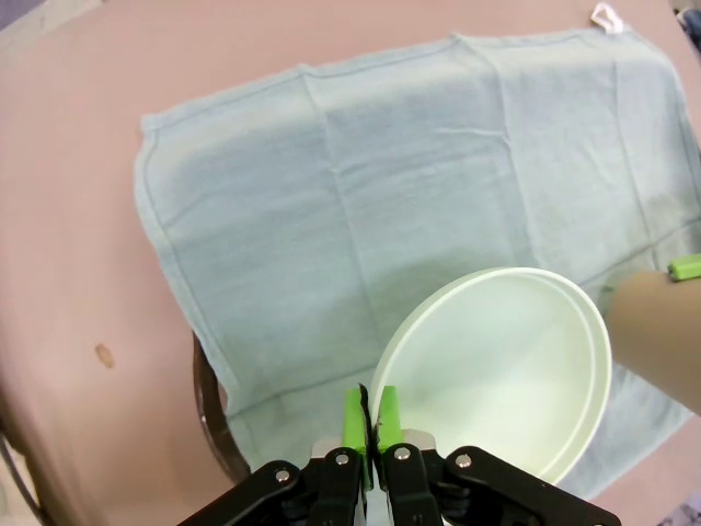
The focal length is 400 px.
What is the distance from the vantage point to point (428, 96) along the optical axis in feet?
0.684

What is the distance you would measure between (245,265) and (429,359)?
0.102 m

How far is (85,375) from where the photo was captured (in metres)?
0.186

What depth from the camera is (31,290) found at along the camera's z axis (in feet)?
0.582

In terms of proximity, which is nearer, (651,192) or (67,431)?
(67,431)

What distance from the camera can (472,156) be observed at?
221mm

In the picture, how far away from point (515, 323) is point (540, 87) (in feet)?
0.562

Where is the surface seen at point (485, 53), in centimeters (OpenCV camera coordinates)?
(9.6, -14.7, 22.9)

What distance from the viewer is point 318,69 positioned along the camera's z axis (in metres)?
0.209

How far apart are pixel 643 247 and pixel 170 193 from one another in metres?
0.332

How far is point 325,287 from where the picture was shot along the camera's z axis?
0.210 metres

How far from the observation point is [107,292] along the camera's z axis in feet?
0.620

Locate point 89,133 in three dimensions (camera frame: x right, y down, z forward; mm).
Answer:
(-143, -78, 182)

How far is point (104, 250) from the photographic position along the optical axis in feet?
0.616

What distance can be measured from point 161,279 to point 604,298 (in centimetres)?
28.3

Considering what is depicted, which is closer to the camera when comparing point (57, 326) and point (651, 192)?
point (57, 326)

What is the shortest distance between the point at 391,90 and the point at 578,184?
0.147 m

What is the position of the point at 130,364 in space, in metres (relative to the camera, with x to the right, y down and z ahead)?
(-0.116, 0.051, 0.193)

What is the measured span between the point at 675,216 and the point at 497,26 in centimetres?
22.1

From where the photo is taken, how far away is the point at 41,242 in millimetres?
178
